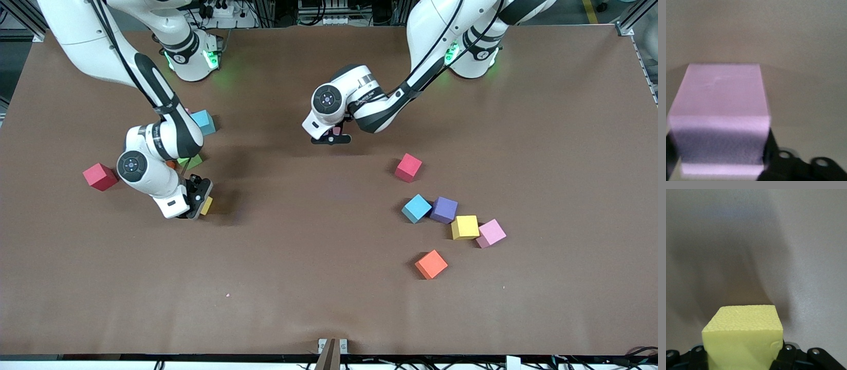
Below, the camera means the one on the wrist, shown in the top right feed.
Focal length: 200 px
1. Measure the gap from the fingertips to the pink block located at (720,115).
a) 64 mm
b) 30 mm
a)
